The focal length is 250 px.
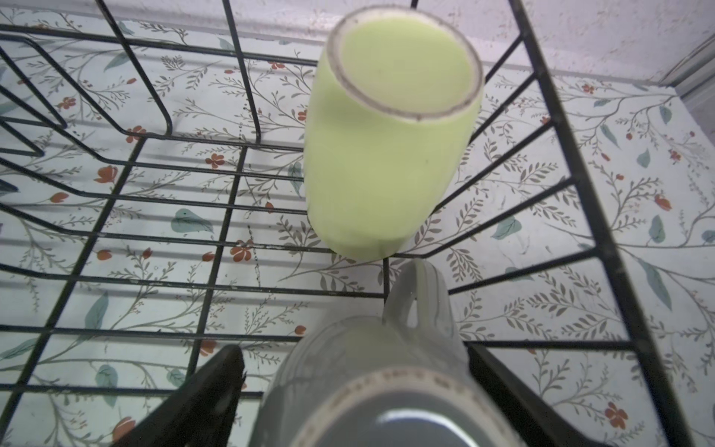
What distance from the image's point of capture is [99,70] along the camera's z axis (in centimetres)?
24.0

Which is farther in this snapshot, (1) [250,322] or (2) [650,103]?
(2) [650,103]

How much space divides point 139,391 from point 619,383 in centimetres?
31.4

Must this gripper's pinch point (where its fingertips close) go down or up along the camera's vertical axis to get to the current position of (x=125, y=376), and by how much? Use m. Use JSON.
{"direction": "down", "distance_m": 0.038}

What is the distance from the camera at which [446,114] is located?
81 mm

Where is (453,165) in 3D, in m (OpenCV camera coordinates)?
(0.040, -0.020, 0.102)

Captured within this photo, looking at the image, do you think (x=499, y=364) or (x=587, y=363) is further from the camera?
(x=587, y=363)

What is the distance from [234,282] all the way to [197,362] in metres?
0.048

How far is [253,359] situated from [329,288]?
63 mm

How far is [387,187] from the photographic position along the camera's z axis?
0.323 ft

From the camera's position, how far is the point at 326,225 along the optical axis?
137 millimetres

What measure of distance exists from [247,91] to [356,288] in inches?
6.45

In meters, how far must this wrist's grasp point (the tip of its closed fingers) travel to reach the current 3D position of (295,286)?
0.095

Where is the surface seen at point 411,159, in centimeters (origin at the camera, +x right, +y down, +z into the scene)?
(2.0, -1.9, 8.8)

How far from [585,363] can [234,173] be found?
283 mm

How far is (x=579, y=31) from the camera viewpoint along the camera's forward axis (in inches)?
12.32

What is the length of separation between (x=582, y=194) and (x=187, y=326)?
0.713ft

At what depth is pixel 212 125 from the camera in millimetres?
227

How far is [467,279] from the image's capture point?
0.637ft

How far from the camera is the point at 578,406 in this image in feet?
0.547

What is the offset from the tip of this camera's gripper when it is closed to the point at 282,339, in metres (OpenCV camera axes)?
(-0.047, 0.024, 0.070)

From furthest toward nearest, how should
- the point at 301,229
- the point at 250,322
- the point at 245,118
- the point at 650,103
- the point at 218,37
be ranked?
1. the point at 650,103
2. the point at 218,37
3. the point at 245,118
4. the point at 301,229
5. the point at 250,322

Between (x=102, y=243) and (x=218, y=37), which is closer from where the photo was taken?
(x=102, y=243)

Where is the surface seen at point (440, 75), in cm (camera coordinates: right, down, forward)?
(3.0, -4.7, 8.8)

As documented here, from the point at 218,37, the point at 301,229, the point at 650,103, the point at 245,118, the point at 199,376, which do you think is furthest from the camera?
the point at 650,103

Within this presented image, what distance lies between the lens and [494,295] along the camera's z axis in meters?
0.191

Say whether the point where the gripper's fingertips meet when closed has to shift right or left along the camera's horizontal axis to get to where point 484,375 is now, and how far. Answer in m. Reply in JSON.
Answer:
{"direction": "right", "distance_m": 0.044}
